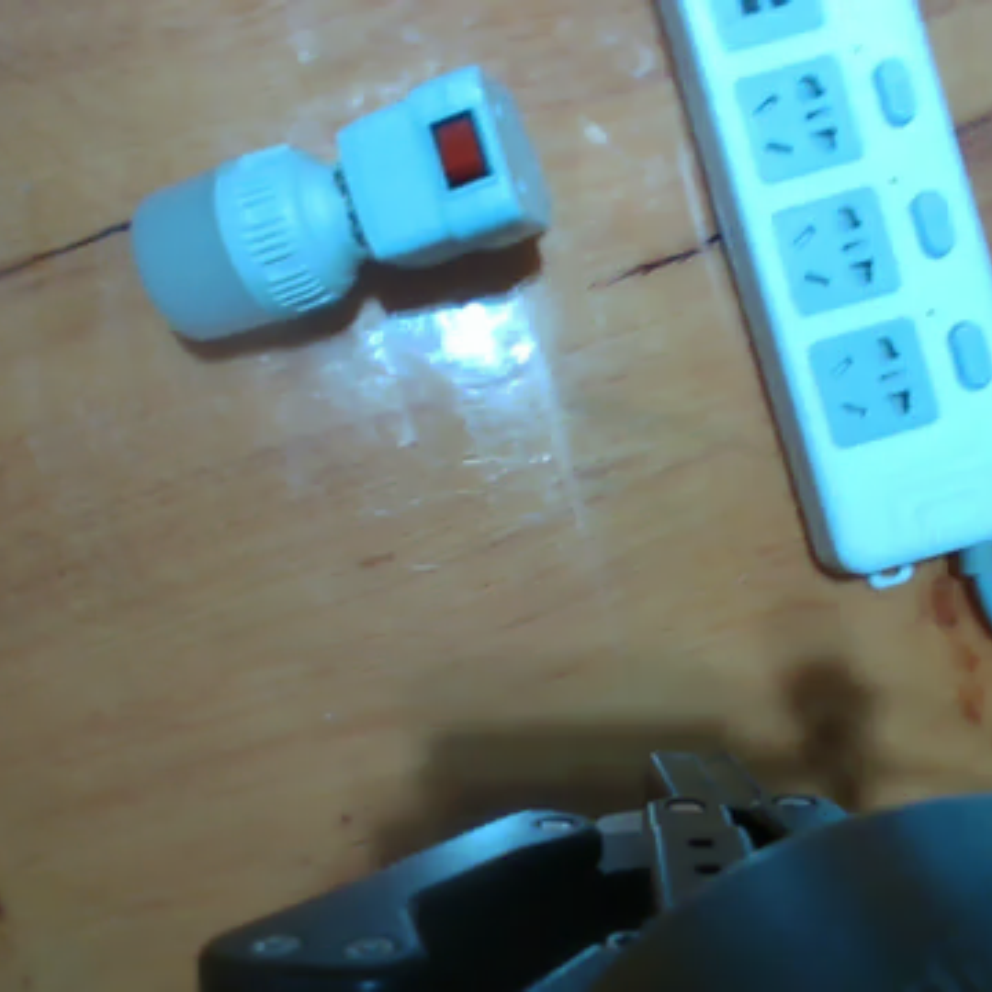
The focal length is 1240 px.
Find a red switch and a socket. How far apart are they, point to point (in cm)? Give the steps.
Red switch: at (453, 133), depth ≈ 34.2 cm
Socket: at (839, 260), depth ≈ 38.6 cm
Gap in the image plane ≈ 12.1 cm
Depth gap = 38.6 - 34.2 = 4.4 cm
Straight-line distance = √(gap in the image plane² + depth gap²) = √(12.1² + 4.4²) = 12.9 cm
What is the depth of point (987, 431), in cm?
38.6
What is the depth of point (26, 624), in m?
0.414
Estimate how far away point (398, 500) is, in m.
0.416
